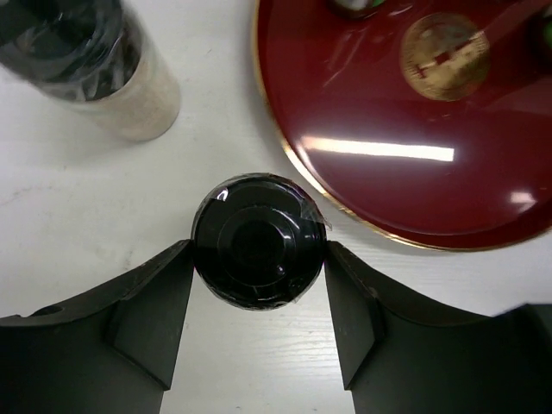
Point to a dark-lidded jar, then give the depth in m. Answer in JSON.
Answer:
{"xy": [259, 241], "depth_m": 0.136}

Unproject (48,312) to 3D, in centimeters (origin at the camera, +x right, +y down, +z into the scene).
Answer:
(-4.8, 2.2, 7.2)

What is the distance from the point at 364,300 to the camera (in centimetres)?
8.7

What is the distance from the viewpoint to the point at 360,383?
0.306 feet

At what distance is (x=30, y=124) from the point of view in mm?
248

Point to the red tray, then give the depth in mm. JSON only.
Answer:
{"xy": [371, 198], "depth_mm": 258}

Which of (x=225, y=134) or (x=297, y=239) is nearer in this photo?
(x=297, y=239)

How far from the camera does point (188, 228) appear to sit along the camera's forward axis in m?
0.25

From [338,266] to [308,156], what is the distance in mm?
147

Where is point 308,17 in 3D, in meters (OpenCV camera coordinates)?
(0.030, -0.150, 0.258)

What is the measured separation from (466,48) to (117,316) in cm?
30.9

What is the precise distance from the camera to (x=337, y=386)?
25.8 centimetres

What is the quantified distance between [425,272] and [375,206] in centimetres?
6.7

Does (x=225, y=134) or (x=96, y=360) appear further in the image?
(x=225, y=134)

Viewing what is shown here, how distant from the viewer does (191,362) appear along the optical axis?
252mm

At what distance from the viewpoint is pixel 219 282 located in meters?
0.14

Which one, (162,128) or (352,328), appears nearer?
(352,328)

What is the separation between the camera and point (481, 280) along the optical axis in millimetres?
266

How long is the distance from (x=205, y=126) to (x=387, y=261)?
0.17 meters
